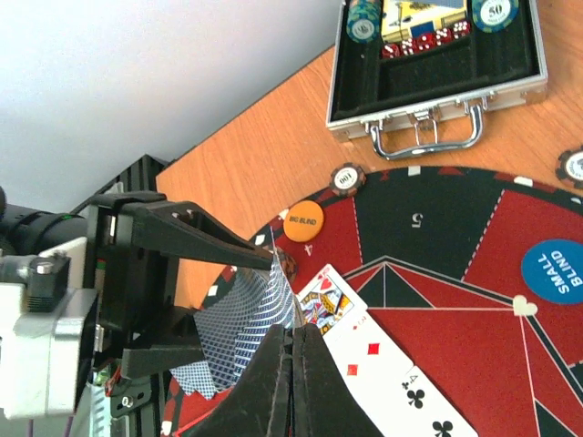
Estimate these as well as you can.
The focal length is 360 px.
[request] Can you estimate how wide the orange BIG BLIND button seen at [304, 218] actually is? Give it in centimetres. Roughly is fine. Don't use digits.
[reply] Five centimetres.
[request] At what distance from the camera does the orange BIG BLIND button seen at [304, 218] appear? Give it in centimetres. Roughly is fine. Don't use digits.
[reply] Forty centimetres.
